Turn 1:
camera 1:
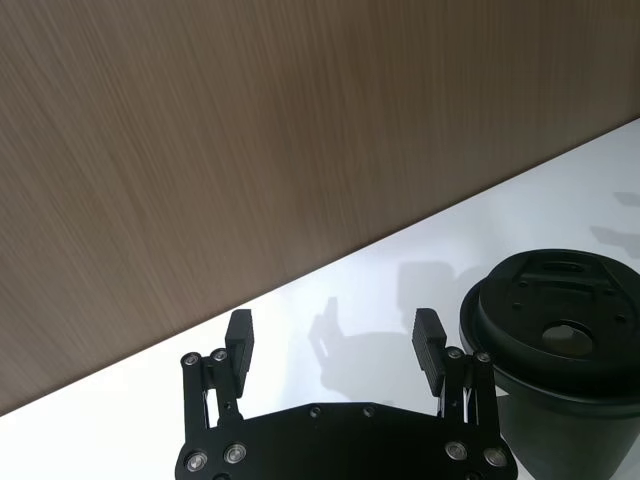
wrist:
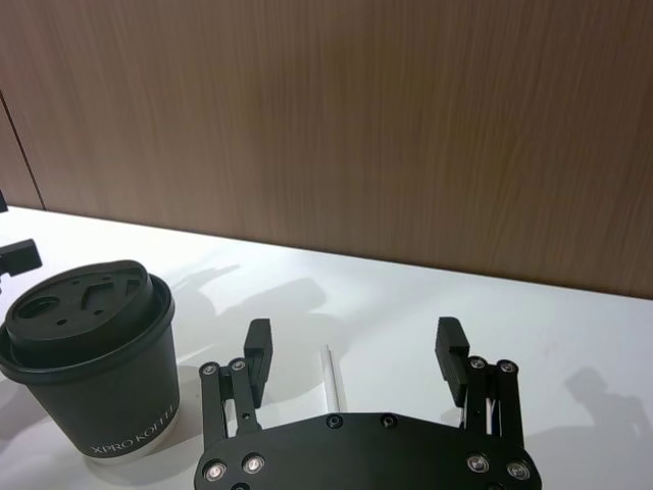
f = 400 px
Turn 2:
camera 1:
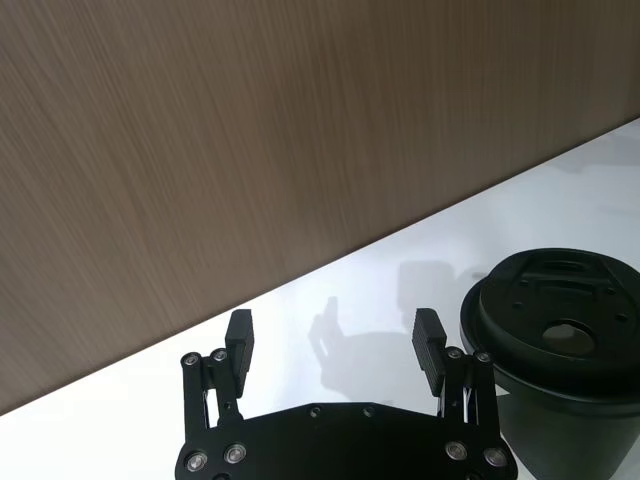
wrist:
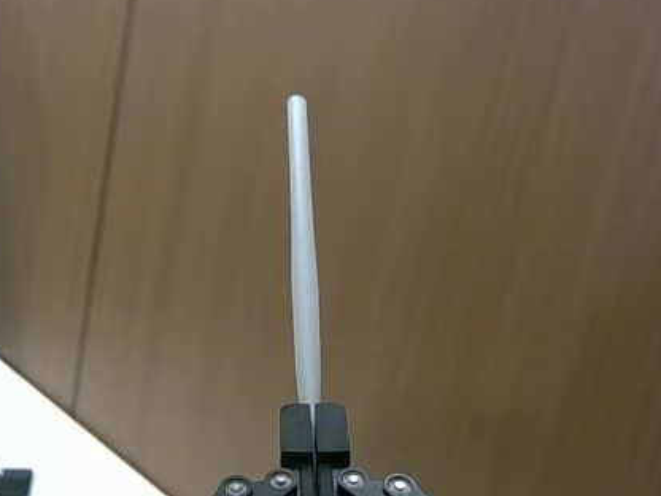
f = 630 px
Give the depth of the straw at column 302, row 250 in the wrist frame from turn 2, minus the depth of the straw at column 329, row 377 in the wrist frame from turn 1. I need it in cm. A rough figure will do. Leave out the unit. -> -13
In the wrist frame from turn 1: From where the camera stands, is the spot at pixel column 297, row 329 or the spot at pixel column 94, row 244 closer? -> spot at pixel column 297, row 329
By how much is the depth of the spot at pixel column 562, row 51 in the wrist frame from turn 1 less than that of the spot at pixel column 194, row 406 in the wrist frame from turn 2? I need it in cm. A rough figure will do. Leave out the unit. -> 26
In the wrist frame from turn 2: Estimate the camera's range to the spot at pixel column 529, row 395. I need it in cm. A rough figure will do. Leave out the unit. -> 39
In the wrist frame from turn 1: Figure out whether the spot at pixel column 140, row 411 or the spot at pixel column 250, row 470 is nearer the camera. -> spot at pixel column 250, row 470
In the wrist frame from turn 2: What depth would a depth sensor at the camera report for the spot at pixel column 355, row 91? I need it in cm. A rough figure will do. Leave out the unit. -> 46
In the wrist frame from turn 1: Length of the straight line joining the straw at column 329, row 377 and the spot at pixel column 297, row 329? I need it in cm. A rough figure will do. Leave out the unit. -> 6
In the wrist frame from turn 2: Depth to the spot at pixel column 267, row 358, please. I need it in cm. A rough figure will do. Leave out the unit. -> 51
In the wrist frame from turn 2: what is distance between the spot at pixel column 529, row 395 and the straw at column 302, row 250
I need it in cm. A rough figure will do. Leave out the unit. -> 26
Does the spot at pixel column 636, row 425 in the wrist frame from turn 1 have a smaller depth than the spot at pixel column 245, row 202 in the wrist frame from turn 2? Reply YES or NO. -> YES
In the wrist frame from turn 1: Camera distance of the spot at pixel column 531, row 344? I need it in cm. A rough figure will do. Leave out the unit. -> 34
